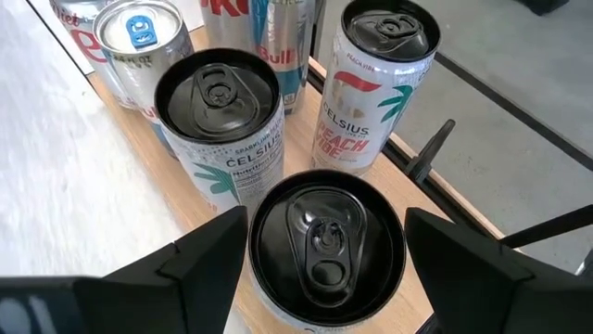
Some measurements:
<question>If the blue-tabbed can at (x=281, y=17) were nudged slightly to the right in the image, would the gap between it and the white can at (x=387, y=35) in the photo shrink?</question>
<answer>Yes</answer>
<question>Project the centers of the white can at (x=387, y=35) and the blue-tabbed can at (x=281, y=17) onto the image's horizontal axis. Which end of the resulting interval, left or right, comes from the white can at (x=387, y=35)?</question>
<answer>Right</answer>
